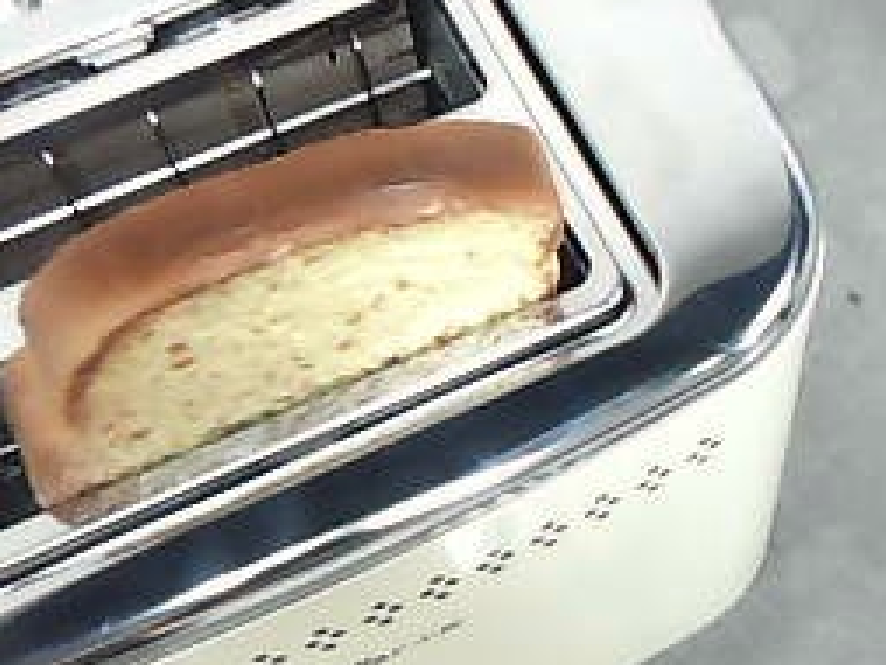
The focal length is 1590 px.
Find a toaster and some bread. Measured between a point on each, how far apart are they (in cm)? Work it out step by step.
Toaster: at (383, 575), depth ≈ 32.1 cm
Bread: at (250, 288), depth ≈ 28.2 cm
Offset across the image ≈ 5.5 cm
Depth offset = 32.1 − 28.2 = 3.9 cm
Total distance = √(offset across the image² + depth offset²) = √(5.5² + 3.9²) = 6.7 cm
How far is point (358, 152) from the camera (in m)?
0.281
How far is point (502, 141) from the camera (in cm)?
29.2
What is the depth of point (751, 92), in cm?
34.4
